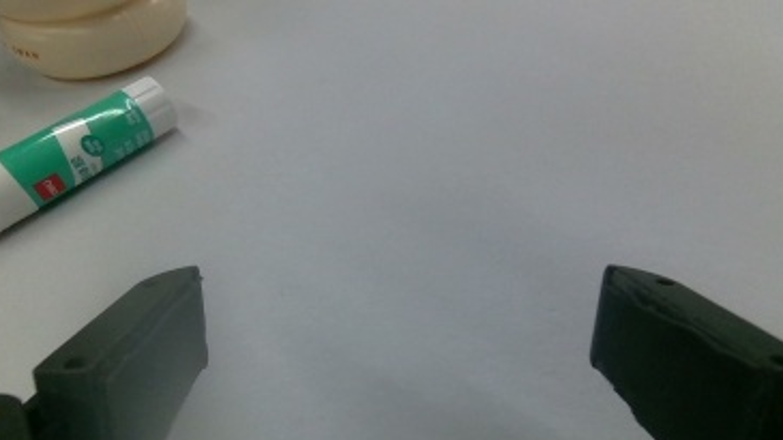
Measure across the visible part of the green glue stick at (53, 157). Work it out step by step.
Actual size ≈ 2.5 cm
Endpoints: (40, 132), (71, 190)
Size in the image = √((71 - 40)² + (190 - 132)²) = 66 px
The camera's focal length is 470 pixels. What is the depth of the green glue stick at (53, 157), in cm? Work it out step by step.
Distance = focal length · actual size / size in the image = 470 · 2.5 / 66 = 17.8 cm
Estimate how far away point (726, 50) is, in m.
0.229
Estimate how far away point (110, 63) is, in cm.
24.8
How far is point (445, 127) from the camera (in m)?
0.209
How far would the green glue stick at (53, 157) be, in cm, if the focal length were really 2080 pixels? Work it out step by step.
Distance = focal length · actual size / size in the image = 2080 · 2.5 / 66 = 78.8 cm
